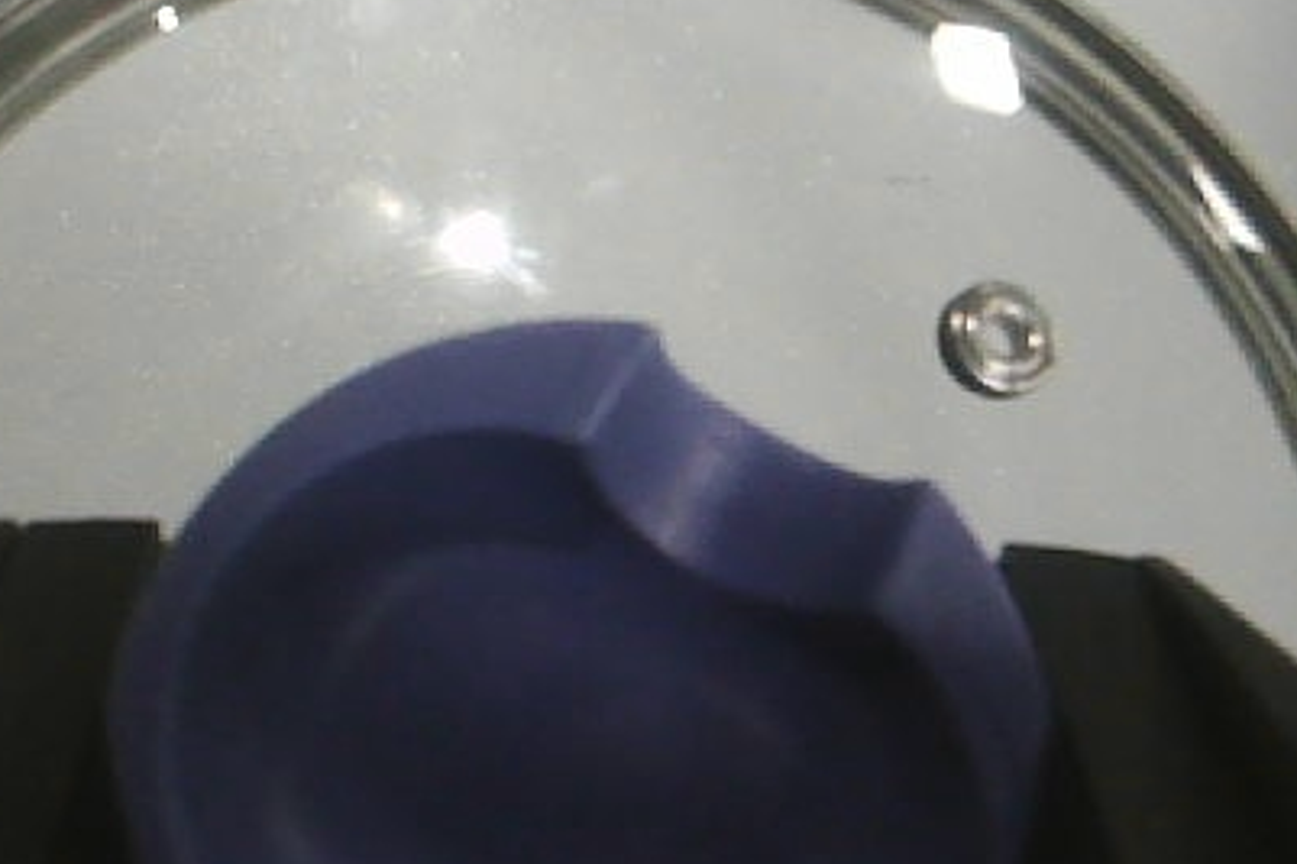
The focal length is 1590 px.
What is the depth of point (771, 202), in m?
0.23
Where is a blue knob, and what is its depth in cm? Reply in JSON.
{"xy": [577, 736], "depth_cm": 9.2}
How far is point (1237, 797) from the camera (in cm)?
8.9
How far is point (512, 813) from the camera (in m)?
0.09
